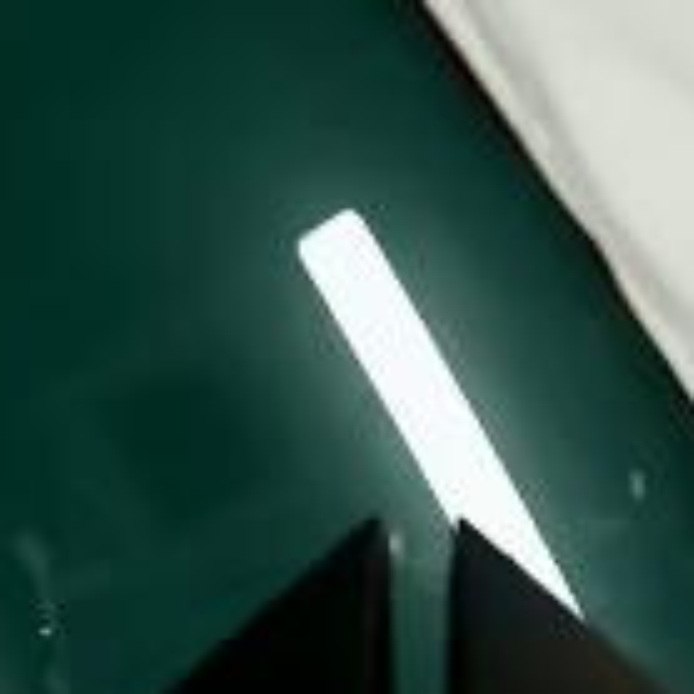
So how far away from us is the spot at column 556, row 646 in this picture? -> 12.3 cm
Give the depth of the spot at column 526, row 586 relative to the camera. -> 14.3 cm
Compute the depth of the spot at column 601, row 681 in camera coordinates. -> 11.5 cm
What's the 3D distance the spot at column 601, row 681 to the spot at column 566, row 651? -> 0.8 cm
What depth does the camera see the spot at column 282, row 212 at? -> 36.3 cm
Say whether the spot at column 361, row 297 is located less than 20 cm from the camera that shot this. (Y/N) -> N
